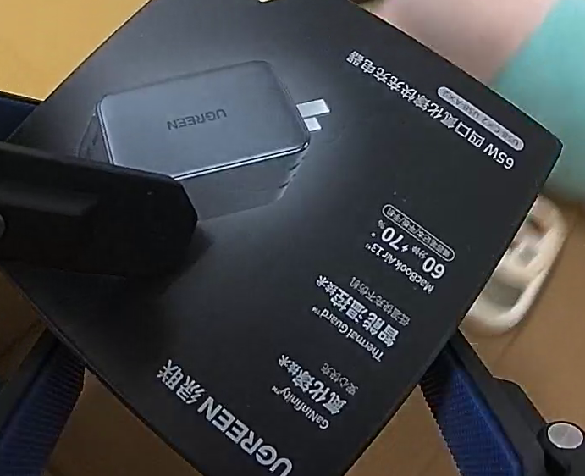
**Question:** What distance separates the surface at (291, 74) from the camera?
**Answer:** 10.5 cm

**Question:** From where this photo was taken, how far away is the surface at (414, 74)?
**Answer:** 10.7 cm

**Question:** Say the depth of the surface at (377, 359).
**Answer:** 9.2 cm

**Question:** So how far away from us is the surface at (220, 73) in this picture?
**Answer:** 10.3 cm

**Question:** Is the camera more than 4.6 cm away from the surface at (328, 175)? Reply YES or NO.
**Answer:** YES

